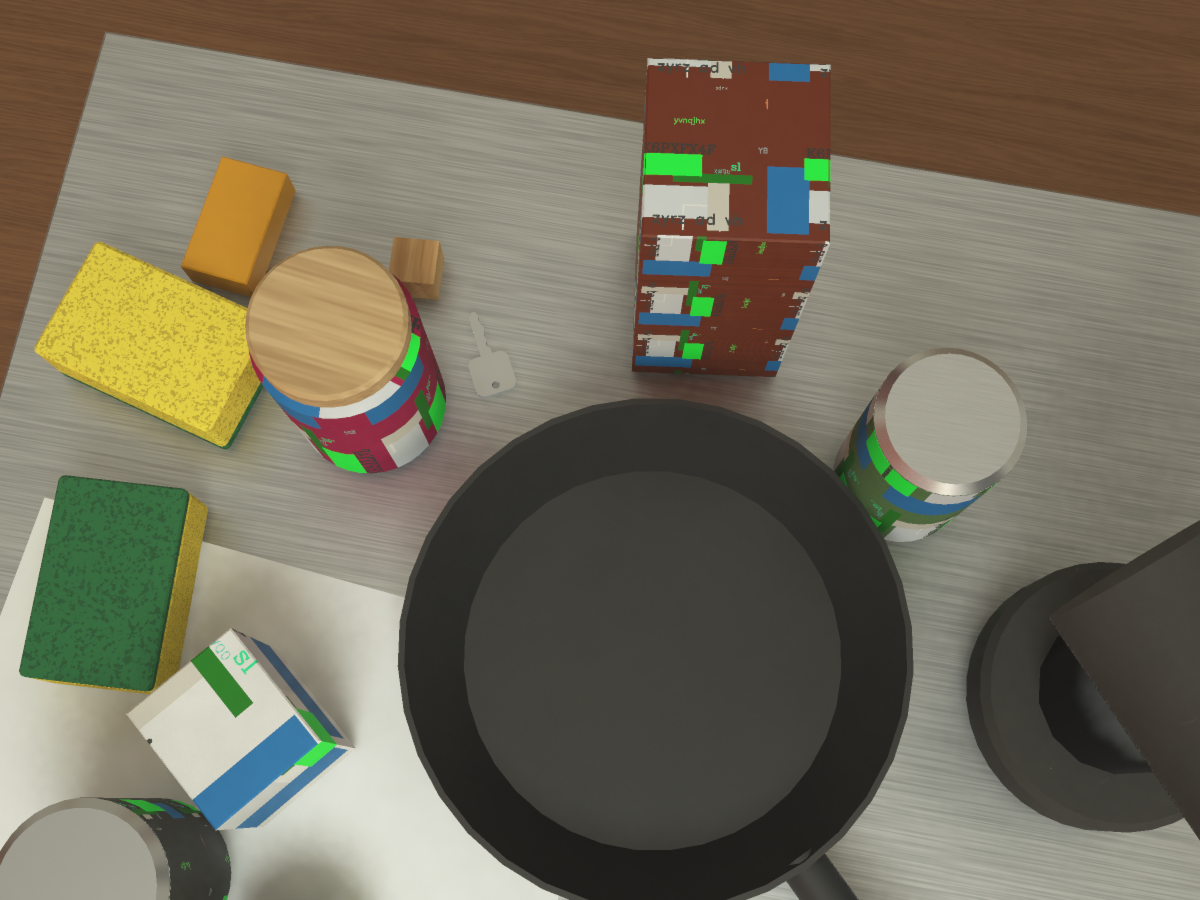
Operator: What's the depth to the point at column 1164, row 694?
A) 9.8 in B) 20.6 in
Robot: B) 20.6 in
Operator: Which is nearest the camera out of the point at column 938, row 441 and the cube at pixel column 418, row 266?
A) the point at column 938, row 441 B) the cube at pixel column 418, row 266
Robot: A) the point at column 938, row 441
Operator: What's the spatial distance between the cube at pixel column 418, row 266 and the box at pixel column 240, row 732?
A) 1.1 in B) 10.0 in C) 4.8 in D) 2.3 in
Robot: B) 10.0 in
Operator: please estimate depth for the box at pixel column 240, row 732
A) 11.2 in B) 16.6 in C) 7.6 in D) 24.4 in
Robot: D) 24.4 in
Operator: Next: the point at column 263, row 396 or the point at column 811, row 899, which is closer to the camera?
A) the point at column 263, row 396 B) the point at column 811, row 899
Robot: B) the point at column 811, row 899
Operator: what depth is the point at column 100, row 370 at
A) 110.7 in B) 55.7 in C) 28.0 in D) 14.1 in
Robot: C) 28.0 in
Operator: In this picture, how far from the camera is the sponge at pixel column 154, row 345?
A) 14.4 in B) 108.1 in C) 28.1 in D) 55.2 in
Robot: C) 28.1 in
